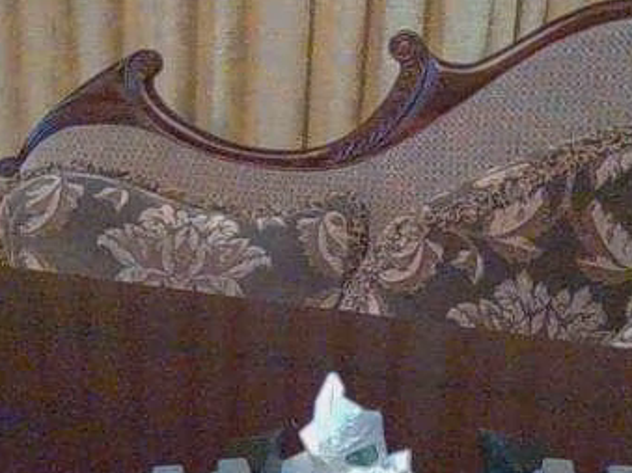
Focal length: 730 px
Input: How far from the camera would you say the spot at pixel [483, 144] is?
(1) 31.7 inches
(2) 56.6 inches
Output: (2) 56.6 inches
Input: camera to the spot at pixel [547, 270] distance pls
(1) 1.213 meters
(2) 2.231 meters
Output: (1) 1.213 meters
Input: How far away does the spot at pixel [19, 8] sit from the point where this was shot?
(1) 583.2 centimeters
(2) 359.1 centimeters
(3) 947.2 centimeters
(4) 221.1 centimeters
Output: (4) 221.1 centimeters
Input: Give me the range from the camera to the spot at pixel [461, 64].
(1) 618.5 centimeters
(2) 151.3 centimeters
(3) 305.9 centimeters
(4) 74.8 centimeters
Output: (2) 151.3 centimeters
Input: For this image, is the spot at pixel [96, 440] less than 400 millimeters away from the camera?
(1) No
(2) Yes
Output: (2) Yes
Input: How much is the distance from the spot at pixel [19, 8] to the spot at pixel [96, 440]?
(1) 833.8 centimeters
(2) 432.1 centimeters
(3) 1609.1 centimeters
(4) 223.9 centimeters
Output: (4) 223.9 centimeters
